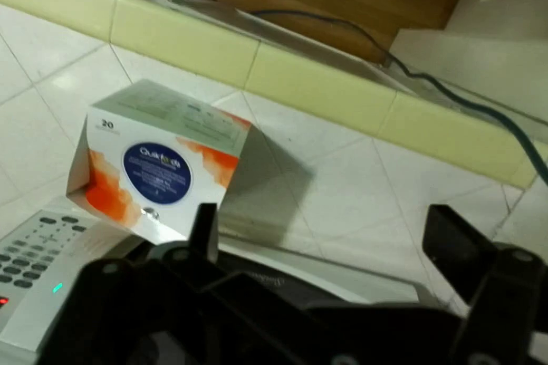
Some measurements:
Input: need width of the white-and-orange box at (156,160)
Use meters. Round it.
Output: approx. 0.13 m
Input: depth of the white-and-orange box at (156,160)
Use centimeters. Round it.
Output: approx. 34 cm
